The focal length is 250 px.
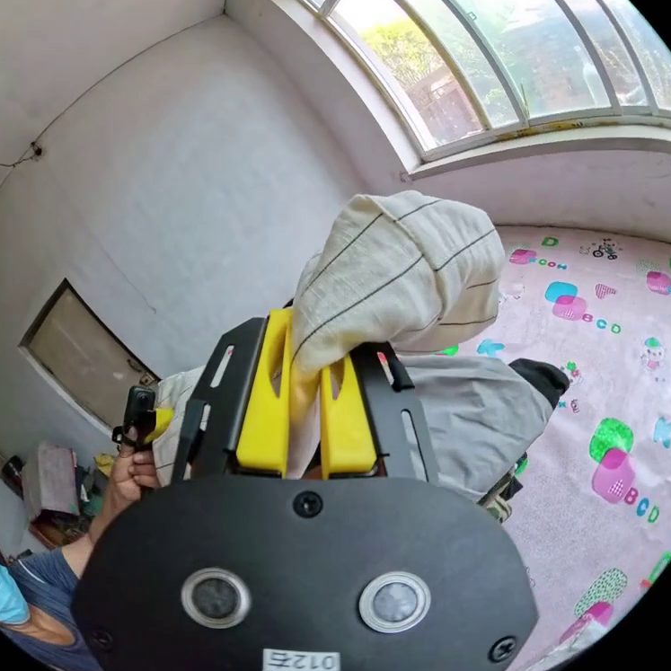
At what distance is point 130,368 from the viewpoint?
6.251ft

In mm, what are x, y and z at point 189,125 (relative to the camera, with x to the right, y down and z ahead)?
(-1284, -1898, 1526)

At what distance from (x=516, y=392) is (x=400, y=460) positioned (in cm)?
38.8

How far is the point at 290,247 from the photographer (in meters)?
2.253

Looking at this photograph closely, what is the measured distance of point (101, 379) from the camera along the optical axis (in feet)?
5.905

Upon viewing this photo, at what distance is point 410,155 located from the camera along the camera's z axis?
68.79 inches

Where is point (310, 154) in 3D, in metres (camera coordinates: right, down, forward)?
(-0.196, -1.698, 2.005)

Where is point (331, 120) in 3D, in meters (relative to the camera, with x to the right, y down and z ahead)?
(0.022, -2.004, 1.852)

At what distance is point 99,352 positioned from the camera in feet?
5.709

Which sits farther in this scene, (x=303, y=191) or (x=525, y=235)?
(x=303, y=191)

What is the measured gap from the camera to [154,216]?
173.5 centimetres

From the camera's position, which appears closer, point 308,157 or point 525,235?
point 525,235

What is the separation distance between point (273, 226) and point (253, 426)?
2368 mm

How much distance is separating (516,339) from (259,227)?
2.118m

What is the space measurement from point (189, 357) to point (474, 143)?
303.8cm

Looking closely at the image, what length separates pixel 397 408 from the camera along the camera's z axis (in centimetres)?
7.8

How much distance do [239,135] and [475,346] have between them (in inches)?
96.96

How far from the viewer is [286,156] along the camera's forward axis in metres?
1.943

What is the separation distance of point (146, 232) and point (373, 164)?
220.4cm

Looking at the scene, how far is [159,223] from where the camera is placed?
177.0cm
